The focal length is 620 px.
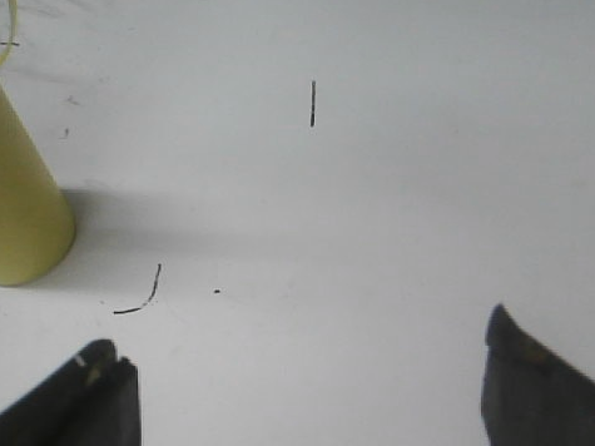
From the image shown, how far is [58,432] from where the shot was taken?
0.085m

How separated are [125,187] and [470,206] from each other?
0.214m

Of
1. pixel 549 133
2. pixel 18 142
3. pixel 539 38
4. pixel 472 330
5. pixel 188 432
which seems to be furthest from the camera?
pixel 539 38

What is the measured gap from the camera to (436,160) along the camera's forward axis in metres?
0.401

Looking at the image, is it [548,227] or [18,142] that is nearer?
[18,142]

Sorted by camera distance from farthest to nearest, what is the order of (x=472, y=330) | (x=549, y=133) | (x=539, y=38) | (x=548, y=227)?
(x=539, y=38), (x=549, y=133), (x=548, y=227), (x=472, y=330)

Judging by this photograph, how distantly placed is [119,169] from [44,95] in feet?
0.253

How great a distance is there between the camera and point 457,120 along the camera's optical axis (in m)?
0.417

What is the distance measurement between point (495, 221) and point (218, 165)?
176mm

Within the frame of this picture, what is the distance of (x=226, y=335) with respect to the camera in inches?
13.36

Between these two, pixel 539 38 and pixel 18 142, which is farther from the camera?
pixel 539 38

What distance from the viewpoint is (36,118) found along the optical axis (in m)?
0.395

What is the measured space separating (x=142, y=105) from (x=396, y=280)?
199 mm

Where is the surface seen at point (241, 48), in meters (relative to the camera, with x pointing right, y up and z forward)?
(-0.040, 0.123, 0.433)

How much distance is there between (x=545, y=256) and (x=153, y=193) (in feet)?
0.788

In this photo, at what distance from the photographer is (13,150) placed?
268 millimetres

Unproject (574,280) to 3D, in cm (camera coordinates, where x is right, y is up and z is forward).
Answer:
(16.3, -3.4, 36.8)

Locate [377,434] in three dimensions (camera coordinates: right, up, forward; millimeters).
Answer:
(41, -108, 321)

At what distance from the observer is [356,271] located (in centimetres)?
36.2

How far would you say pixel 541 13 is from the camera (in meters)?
0.467

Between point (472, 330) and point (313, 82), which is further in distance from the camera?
point (313, 82)

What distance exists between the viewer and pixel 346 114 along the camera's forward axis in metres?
0.413

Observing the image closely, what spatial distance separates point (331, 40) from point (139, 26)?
0.136m
